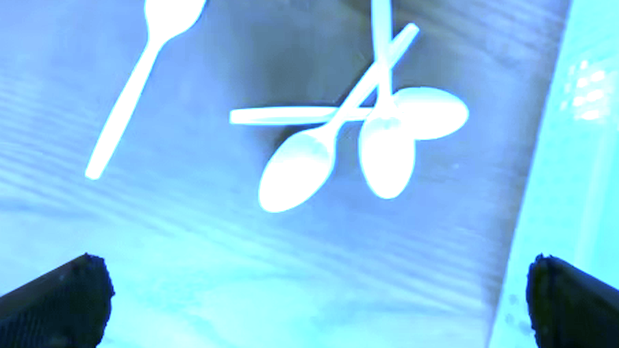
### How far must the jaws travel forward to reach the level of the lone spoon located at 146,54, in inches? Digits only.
9.0

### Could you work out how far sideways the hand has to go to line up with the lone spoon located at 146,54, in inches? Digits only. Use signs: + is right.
-4.6

